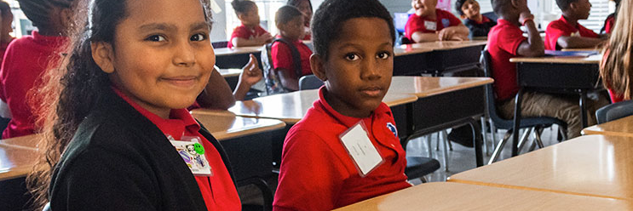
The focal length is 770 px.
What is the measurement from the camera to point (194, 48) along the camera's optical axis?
3.77ft

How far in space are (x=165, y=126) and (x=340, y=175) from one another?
461 mm

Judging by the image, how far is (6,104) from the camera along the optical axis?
8.57 ft

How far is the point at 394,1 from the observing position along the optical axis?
33.2ft

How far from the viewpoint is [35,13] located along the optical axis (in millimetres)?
2353

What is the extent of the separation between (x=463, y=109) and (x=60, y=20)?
1677mm

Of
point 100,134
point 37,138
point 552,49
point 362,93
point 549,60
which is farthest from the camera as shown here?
point 552,49

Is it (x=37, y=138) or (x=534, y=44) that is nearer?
(x=37, y=138)

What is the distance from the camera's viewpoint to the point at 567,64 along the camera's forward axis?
389cm

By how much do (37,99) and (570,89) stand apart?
8.64ft

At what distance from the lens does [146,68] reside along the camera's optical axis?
3.62ft

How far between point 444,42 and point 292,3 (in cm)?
147

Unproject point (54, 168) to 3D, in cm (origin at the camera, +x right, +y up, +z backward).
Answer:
(-37, -9, -112)

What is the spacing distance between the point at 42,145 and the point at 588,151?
1.04 m

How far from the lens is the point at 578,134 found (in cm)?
375

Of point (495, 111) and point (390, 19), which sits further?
point (495, 111)

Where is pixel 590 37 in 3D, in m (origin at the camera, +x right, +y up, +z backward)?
(1.89, 0.47, -5.20)

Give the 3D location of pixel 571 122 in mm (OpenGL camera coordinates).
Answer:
(1284, -84, -3820)

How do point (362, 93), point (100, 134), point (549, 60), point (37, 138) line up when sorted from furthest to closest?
point (549, 60) > point (37, 138) > point (362, 93) > point (100, 134)

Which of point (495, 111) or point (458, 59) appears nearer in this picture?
point (495, 111)

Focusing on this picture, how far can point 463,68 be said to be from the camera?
18.4ft

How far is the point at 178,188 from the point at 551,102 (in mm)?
3208

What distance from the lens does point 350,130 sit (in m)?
1.52
